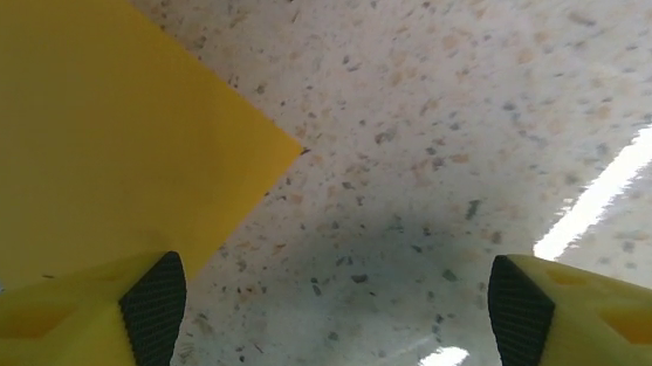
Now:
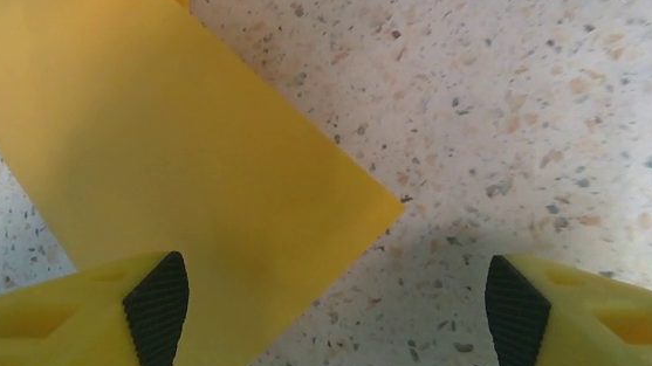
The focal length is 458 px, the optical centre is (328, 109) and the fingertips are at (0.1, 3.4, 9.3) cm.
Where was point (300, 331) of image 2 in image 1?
[210, 282]
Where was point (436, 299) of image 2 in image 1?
[334, 239]
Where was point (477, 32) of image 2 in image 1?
out of view
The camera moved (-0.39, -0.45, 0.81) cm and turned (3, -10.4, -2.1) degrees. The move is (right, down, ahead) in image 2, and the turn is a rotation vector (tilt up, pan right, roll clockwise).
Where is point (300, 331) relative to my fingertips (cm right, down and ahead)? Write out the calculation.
In image 1: (210, 282)
Lens distortion: small
Without the rotation = (210, 282) rotated by (-3, 10.4, 2.1) degrees = (288, 301)
Parallax in y = 301 − 331 = -30 px
Pixels from centre = 301 − 109 = 192 px
Depth = (focal length × move down − pixels from centre × move ahead) / parallax = (458 × (-0.45) − 192 × 0.81) / (-30) = (-206.1 − 155.52) / (-30) = -361.62 / (-30) = 12.1 cm
Right of the camera = (x − centre x) × depth / focal length = (300 − 328) × 12.1 / 458 = -0.7 cm
Down from the camera = (y − centre y) × depth / focal length = (331 − 109) × 12.1 / 458 = 5.9 cm
From the fingertips = (right, down, depth) − fingertips = (-0.7, 5.9, 12.1) − (0.1, 3.4, 9.3) = (-0.8, 2.5, 2.8) cm
Between the fingers? no
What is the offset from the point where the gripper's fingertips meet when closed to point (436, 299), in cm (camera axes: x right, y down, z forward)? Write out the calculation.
In image 1: (334, 239)
Lens distortion: small
Without the rotation = (334, 239) rotated by (-3, 10.4, 2.1) degrees = (414, 270)
Parallax in y = 270 − 299 = -29 px
Pixels from centre = 270 − 109 = 161 px
Depth = (focal length × move down − pixels from centre × move ahead) / parallax = (458 × (-0.45) − 161 × 0.81) / (-29) = (-206.1 − 130.41) / (-29) = -336.51 / (-29) = 11.6 cm
Right of the camera = (x − centre x) × depth / focal length = (436 − 328) × 11.6 / 458 = 2.7 cm
Down from the camera = (y − centre y) × depth / focal length = (299 − 109) × 11.6 / 458 = 4.8 cm
From the fingertips = (right, down, depth) − fingertips = (2.7, 4.8, 11.6) − (0.1, 3.4, 9.3) = (2.6, 1.4, 2.3) cm
Between the fingers? no
